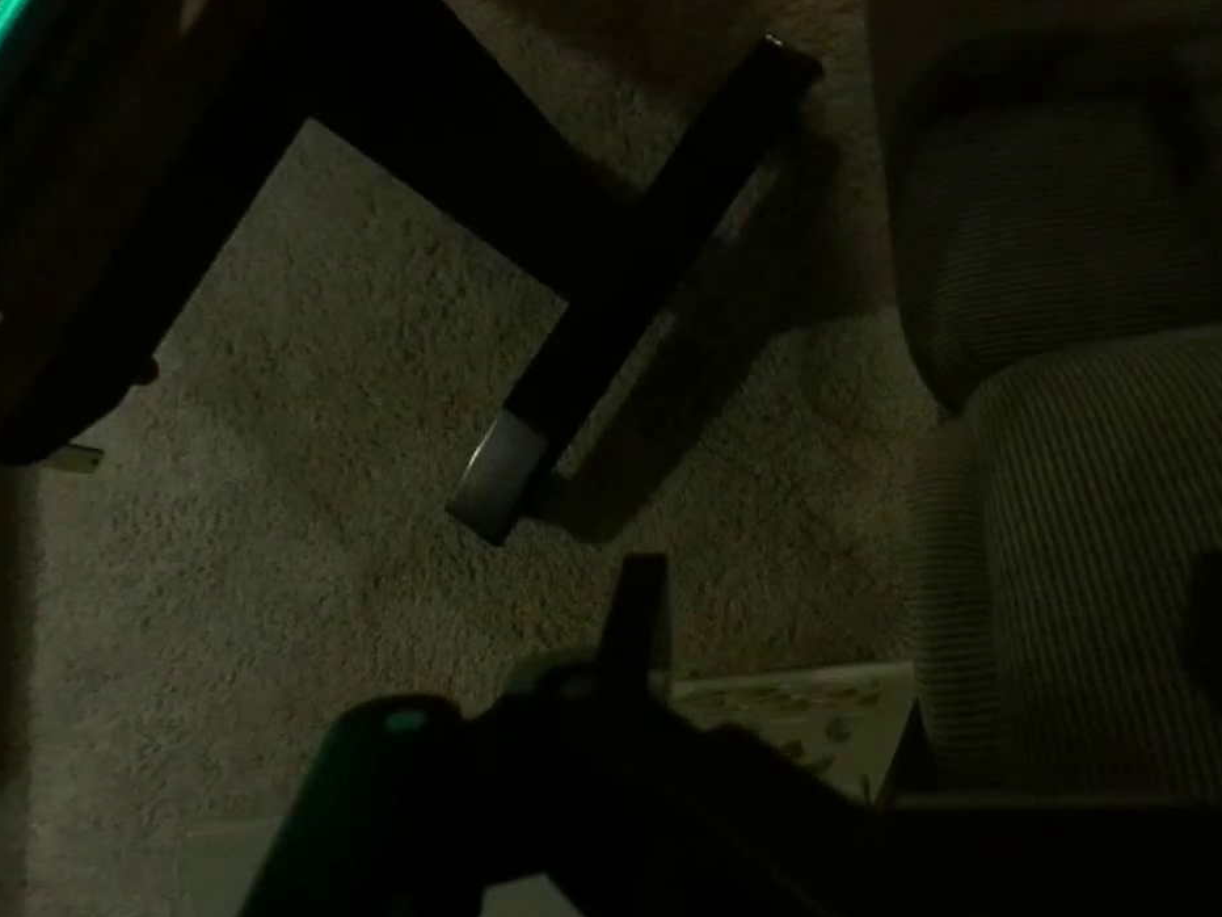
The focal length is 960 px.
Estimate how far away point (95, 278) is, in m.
0.46
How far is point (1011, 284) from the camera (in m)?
0.66
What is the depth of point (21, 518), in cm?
128.3
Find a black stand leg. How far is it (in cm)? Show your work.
Location: (745, 120)
Opposite edges: (464, 523), (794, 51)
Apparent size = sqrt((794 - 464)^2 + (523 - 51)^2) = 576 px
Physical size ≈ 60.5 cm
Depth = focal length * physical size / apparent size = 960 * 60.5 / 576 = 100.8 cm
